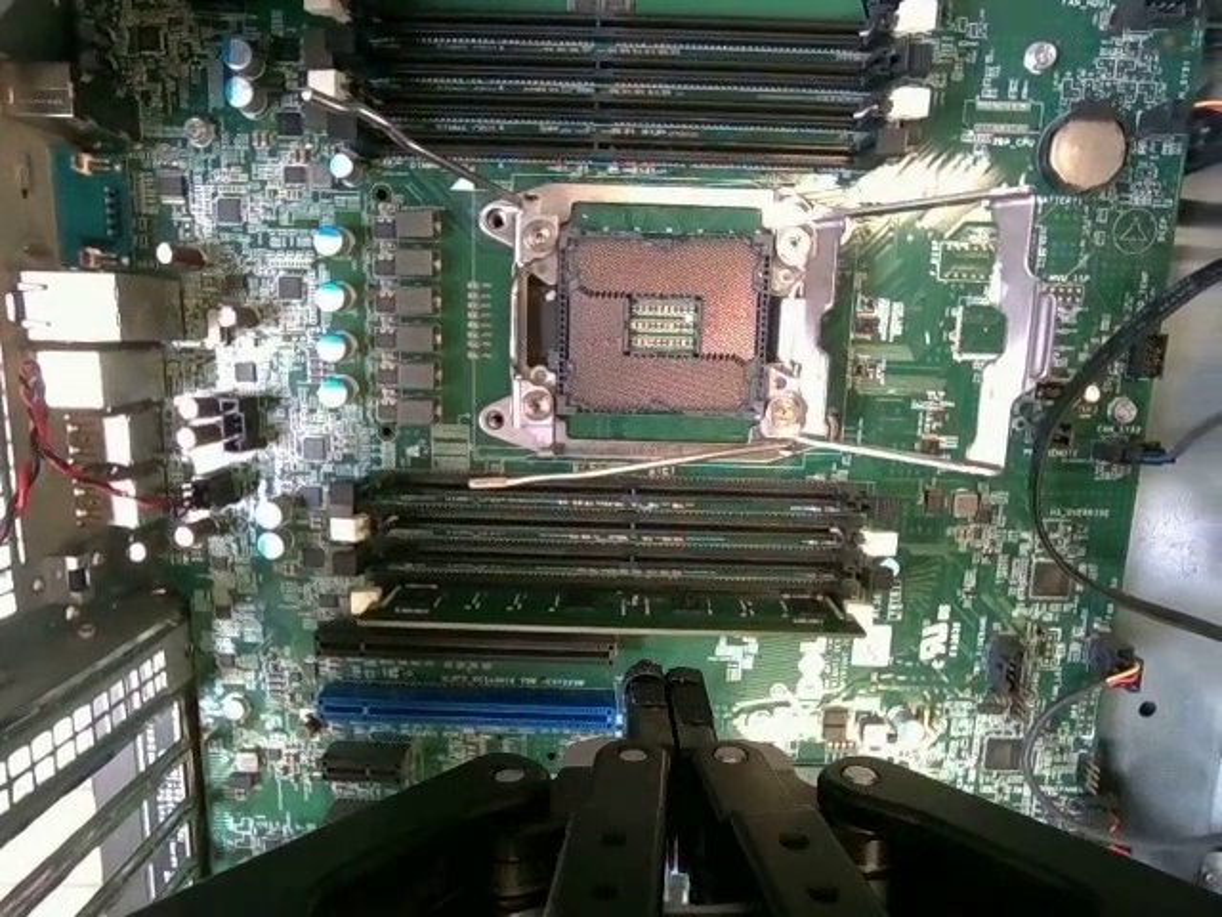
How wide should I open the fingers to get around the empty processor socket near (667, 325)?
Something like 2.2 in.
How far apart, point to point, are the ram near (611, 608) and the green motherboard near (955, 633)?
The distance is about 4.2 in.
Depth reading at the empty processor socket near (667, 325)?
8.3 in from the camera.
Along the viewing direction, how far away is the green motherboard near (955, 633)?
That's 9.0 in.
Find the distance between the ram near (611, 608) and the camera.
Roughly 8.2 in.
